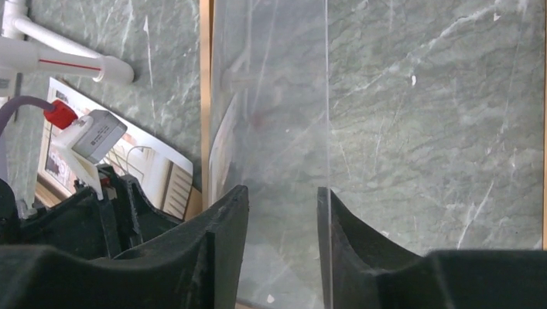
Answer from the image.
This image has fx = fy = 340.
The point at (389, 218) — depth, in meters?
0.29 m
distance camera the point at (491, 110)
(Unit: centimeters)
24 cm
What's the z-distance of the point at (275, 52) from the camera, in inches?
14 in
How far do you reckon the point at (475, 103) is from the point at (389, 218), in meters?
0.12 m
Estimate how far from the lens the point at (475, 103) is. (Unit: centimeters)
25 cm
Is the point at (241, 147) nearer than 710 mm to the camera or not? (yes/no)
yes
